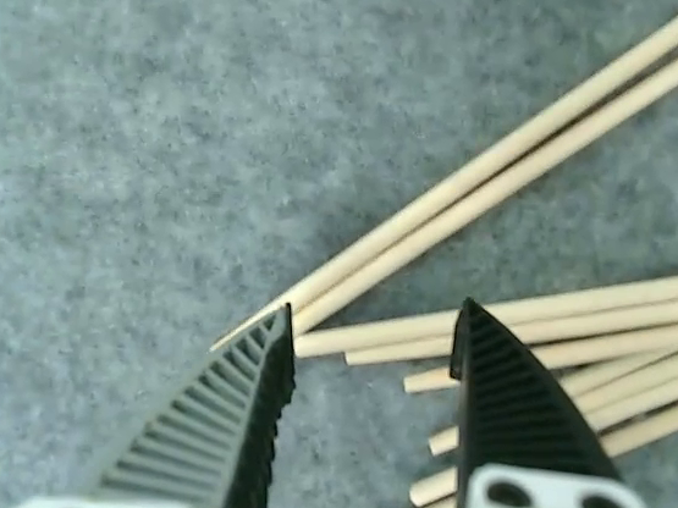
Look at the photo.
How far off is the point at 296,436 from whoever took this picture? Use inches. 5.8
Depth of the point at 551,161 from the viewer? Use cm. 13.4
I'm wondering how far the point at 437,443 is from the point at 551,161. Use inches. 3.1
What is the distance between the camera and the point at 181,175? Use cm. 14.0
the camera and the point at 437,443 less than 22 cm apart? yes
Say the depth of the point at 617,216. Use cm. 14.0
